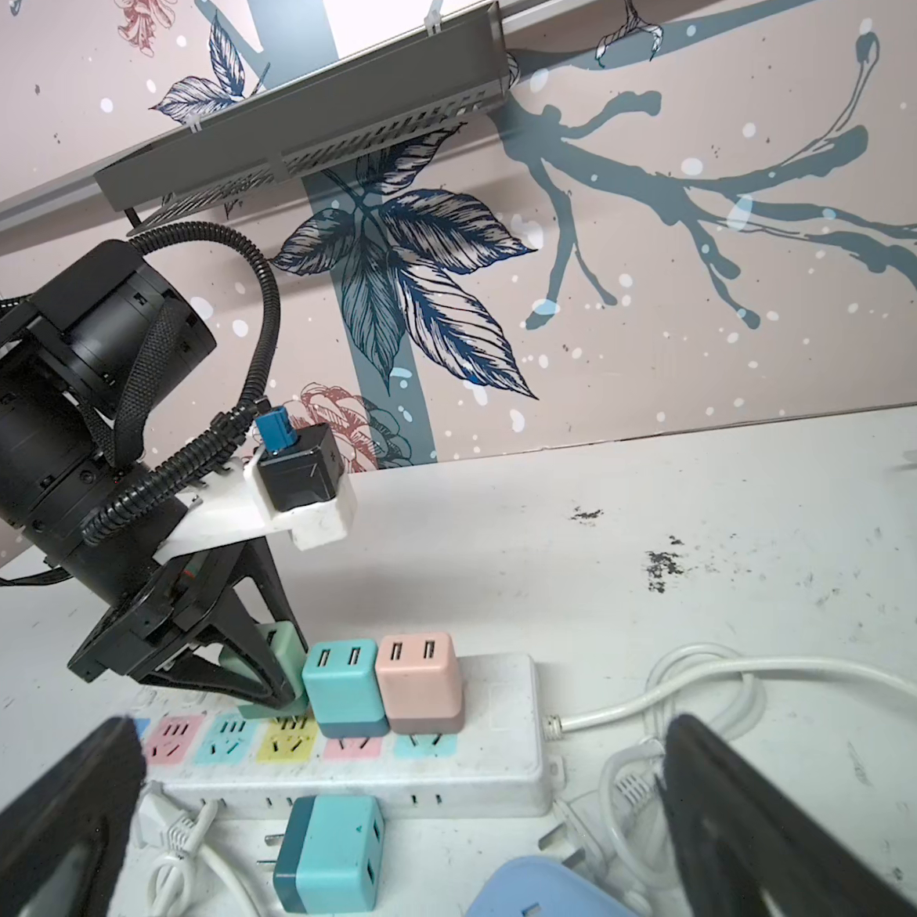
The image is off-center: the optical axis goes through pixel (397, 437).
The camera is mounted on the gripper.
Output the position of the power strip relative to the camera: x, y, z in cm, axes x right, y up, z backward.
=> (-10.9, -17.6, -31.3)
